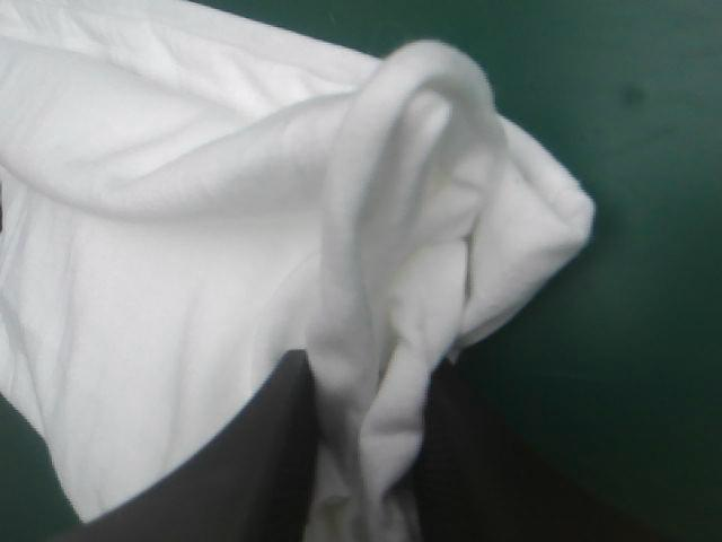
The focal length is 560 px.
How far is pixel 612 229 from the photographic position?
0.328ft

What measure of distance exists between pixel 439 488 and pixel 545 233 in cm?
4.7

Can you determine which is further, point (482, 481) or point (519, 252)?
point (519, 252)

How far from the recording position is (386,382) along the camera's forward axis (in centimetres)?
10.4

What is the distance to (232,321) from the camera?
0.439ft

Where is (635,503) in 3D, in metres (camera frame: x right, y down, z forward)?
(0.050, 0.047, 0.102)

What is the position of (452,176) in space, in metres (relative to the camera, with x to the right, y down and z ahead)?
(0.018, -0.013, 0.105)

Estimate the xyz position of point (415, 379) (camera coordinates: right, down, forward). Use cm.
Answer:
(1.0, 2.5, 10.4)

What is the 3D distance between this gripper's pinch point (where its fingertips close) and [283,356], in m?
0.020

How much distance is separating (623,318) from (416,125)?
0.164ft

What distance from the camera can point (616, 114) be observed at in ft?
0.324

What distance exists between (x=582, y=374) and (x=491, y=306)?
22 millimetres

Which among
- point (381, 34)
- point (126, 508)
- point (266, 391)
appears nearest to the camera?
point (126, 508)

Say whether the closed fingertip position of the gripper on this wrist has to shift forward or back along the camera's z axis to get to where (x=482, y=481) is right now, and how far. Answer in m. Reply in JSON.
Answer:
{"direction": "back", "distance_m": 0.050}

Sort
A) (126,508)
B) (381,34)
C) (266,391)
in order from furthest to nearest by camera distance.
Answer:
(381,34) → (266,391) → (126,508)

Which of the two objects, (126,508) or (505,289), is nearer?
(126,508)

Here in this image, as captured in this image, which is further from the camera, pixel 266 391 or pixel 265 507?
pixel 266 391

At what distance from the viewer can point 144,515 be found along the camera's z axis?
63mm

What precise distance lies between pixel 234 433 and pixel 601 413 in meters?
0.067

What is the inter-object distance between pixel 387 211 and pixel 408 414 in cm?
3.8

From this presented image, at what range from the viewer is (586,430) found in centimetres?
10.6

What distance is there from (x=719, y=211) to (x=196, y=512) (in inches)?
3.50

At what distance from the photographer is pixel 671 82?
9.5cm

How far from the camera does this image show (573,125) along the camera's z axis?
10.2cm

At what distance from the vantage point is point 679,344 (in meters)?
0.097

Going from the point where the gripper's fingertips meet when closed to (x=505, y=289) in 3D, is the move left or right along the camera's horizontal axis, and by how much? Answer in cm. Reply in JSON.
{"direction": "right", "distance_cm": 2.6}

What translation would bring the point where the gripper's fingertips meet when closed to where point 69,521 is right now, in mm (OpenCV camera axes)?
(-103, 65, 76)
